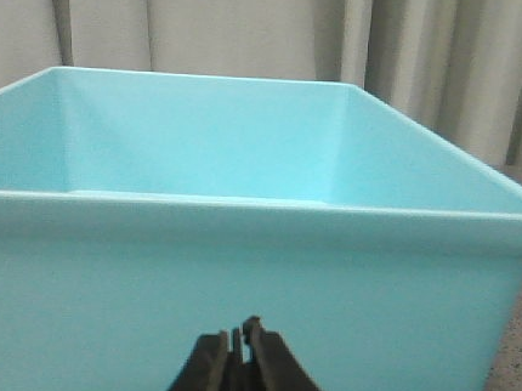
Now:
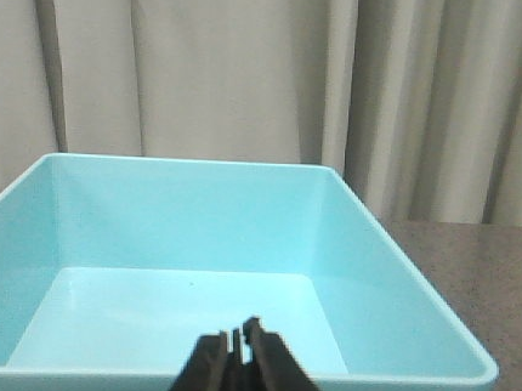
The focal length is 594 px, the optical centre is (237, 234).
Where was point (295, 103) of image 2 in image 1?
[312, 34]
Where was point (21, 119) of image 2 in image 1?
[27, 49]
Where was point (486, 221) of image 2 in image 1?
[510, 163]
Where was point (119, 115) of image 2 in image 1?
[129, 45]
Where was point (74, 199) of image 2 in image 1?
[83, 116]
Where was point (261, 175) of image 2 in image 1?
[279, 91]
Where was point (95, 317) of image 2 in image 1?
hidden
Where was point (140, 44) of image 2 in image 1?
out of view
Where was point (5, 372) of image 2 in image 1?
[10, 193]
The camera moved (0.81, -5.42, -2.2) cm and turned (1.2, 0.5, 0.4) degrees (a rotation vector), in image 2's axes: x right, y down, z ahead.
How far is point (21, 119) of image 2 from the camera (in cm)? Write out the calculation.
Same point in image 1: (27, 49)
Lens distortion: small
Corrected for the turn = (27, 49) rotated by (-1.2, -0.5, -0.4) degrees = (21, 63)
Parallax in y = 63 − 119 = -56 px
Pixels from centre = 63 − 234 = -171 px
Depth = (focal length × move down − pixels from centre × move ahead) / parallax = (594 × (-5.42) − (-171) × (-2.2)) / (-56) = (-3219.48 − 376.2) / (-56) = -3595.68 / (-56) = 64.2 cm
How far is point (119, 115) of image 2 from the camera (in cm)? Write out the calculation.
Same point in image 1: (129, 45)
Lens distortion: small
Corrected for the turn = (129, 45) rotated by (-1.2, -0.5, -0.4) degrees = (123, 59)
Parallax in y = 59 − 115 = -56 px
Pixels from centre = 59 − 234 = -175 px
Depth = (focal length × move down − pixels from centre × move ahead) / parallax = (594 × (-5.42) − (-175) × (-2.2)) / (-56) = (-3219.48 − 385) / (-56) = -3604.48 / (-56) = 64.4 cm
